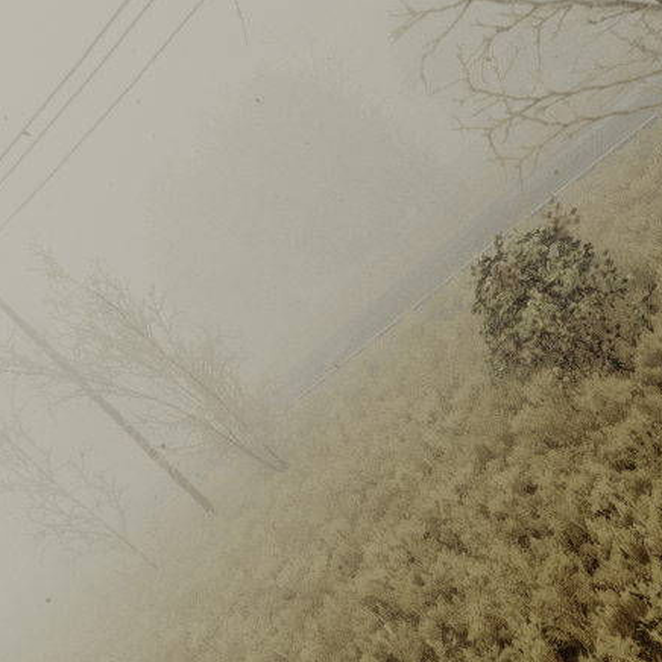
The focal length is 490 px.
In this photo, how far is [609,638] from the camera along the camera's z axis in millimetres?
4299

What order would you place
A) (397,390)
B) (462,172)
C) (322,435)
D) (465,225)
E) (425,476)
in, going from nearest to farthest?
(425,476), (397,390), (322,435), (465,225), (462,172)

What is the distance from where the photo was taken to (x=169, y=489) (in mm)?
25568

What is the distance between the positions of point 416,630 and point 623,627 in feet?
8.88

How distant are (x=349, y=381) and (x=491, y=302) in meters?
9.01

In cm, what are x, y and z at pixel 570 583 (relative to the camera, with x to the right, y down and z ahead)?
(241, 258, 516)

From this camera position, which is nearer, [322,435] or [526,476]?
[526,476]

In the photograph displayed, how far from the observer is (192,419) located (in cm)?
1429

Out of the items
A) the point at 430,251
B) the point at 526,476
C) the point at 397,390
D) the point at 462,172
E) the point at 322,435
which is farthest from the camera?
the point at 462,172

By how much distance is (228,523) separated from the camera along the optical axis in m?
14.5

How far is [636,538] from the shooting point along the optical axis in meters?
5.25

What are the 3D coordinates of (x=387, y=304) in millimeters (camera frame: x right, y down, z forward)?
(2449, -1181, 22066)

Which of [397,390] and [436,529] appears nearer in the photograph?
[436,529]

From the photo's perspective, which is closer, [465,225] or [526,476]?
[526,476]

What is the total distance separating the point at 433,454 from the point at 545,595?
4.94 meters

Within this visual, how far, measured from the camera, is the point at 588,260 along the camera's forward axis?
27.2ft

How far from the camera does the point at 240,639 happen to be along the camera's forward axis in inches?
347

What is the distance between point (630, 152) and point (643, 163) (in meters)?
2.12

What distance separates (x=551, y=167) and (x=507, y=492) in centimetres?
1677

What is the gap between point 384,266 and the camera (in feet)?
104

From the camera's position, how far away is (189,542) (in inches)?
591
